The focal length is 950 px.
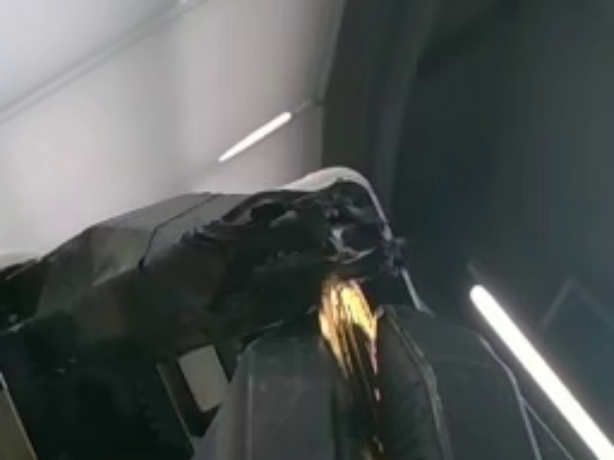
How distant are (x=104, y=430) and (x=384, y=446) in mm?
82

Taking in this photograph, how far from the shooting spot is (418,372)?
0.08 meters

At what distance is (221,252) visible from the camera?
11.7 cm

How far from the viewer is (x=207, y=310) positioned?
12.5cm

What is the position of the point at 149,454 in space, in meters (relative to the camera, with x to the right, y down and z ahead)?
(-0.025, 0.036, 0.149)

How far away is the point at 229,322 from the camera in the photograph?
0.12m

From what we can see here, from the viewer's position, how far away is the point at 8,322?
14.8 centimetres

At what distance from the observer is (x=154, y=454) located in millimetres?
149

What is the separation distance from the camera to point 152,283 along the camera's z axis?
0.434ft

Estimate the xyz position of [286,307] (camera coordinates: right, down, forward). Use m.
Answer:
(-0.002, 0.009, 0.114)

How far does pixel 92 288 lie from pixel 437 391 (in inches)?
3.17

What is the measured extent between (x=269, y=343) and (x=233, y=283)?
3.4 centimetres

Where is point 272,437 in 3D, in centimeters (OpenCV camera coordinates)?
(-0.3, 1.6, 7.2)

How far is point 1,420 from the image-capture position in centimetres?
14.5

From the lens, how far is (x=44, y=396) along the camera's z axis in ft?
0.50
